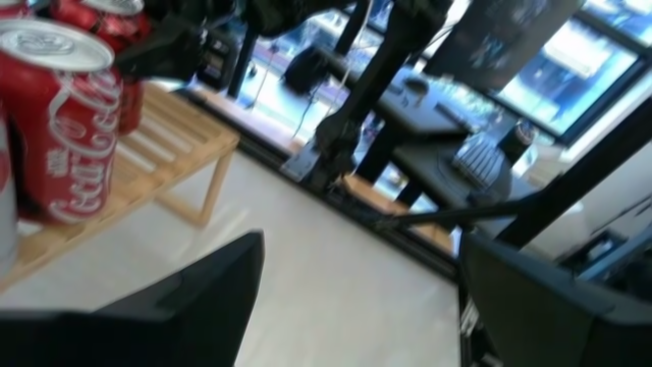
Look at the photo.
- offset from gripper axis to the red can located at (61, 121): left: 0.158 m and up: 0.027 m
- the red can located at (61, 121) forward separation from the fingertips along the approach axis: 0.085 m
